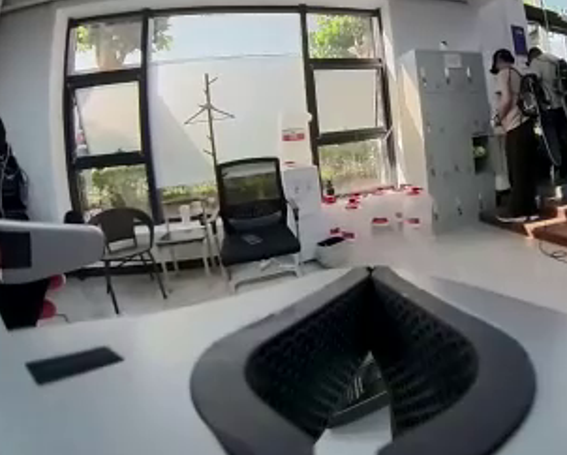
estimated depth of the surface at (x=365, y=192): 281.8 centimeters
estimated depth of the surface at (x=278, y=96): 274.7 centimeters
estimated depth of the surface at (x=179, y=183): 293.0 centimeters
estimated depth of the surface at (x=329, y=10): 250.9 centimeters
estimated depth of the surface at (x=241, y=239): 202.2 centimeters
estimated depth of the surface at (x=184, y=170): 289.6 centimeters
